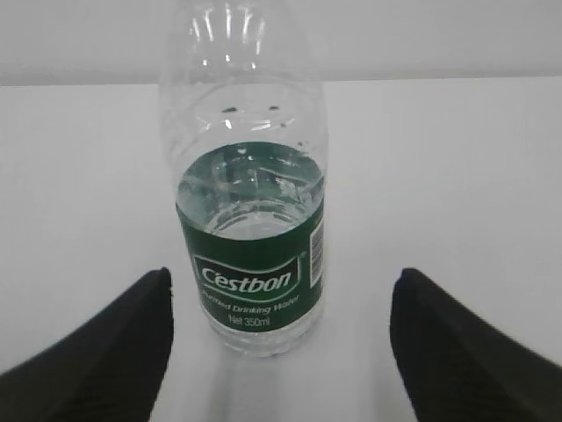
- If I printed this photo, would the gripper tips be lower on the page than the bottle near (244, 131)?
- yes
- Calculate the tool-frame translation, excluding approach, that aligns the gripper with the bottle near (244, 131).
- 0.024 m to the left, 0.026 m down
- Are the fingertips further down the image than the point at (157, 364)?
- no
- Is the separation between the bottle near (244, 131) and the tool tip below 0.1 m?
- no
